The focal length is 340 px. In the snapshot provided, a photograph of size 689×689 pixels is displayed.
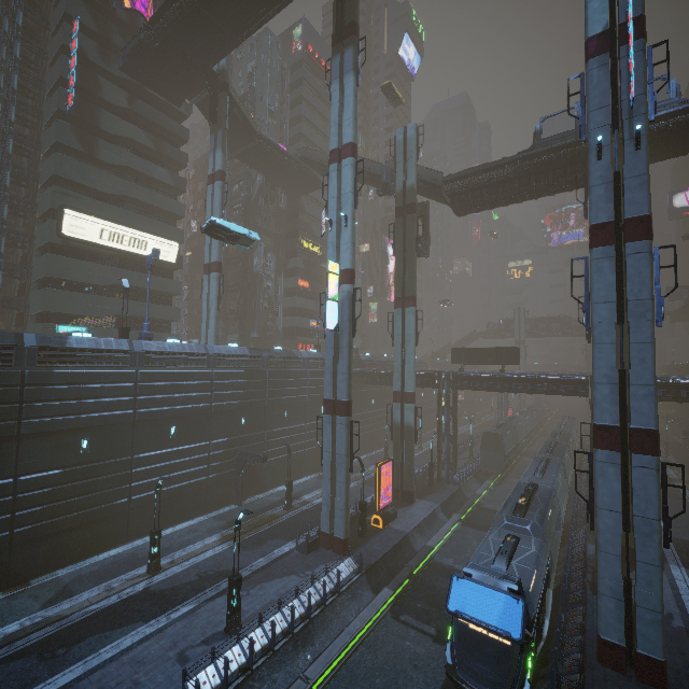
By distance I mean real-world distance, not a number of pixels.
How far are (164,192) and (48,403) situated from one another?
2804cm

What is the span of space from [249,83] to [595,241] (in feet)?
184

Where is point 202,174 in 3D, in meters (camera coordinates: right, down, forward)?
(-23.56, -28.22, 57.34)

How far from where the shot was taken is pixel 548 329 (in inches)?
3125

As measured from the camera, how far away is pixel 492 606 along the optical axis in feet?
40.1

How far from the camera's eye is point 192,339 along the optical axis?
180 ft

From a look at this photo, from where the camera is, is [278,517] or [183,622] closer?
[183,622]

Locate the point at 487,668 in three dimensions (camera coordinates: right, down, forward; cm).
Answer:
(513, 1163, 1238)

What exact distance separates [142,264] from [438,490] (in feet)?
129

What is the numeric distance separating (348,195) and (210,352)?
17.3 meters

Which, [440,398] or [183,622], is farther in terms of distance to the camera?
[440,398]

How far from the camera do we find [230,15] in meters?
28.5

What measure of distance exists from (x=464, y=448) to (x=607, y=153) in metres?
43.1

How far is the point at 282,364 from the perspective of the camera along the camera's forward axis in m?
36.6

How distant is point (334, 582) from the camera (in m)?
19.2

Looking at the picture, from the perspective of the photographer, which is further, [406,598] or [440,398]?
[440,398]

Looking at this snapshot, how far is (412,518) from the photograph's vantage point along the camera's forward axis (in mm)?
28578

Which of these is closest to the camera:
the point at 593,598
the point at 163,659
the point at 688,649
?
the point at 163,659

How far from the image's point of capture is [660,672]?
13.6 metres

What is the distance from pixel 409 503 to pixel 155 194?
40653mm

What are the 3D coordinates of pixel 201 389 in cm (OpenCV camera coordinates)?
(-1174, 368, 2834)

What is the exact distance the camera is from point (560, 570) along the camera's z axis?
22750 millimetres

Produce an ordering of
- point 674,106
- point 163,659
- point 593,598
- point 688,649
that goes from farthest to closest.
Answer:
point 674,106, point 593,598, point 688,649, point 163,659
